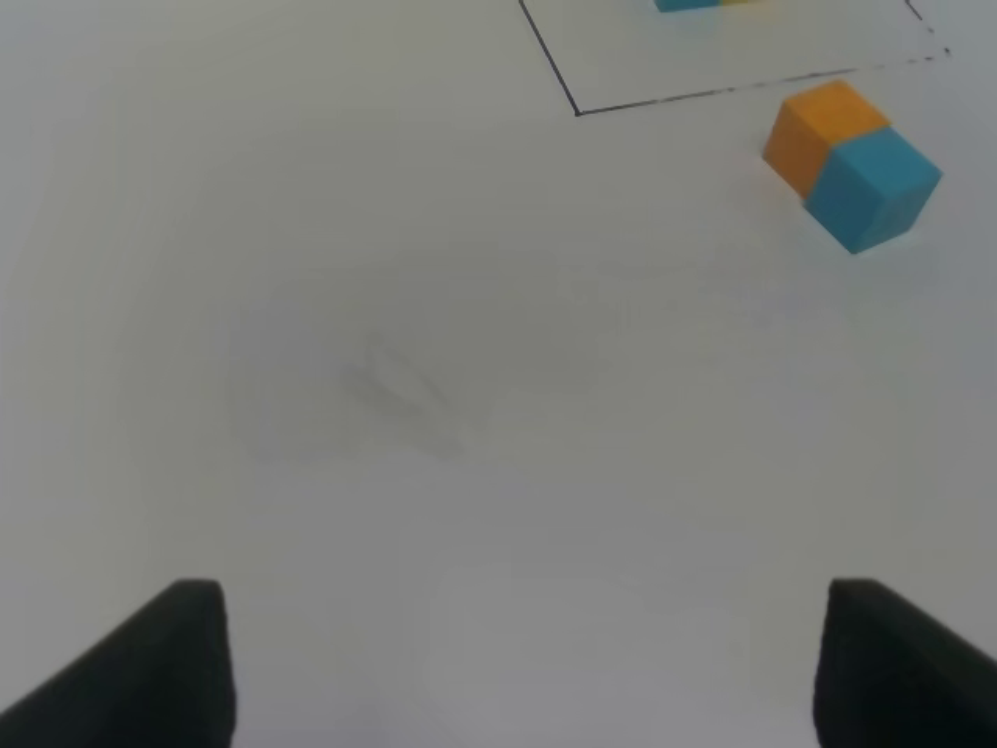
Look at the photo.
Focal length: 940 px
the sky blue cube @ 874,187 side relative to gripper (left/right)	right
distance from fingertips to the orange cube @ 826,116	0.42 metres
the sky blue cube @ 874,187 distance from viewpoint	0.44 metres
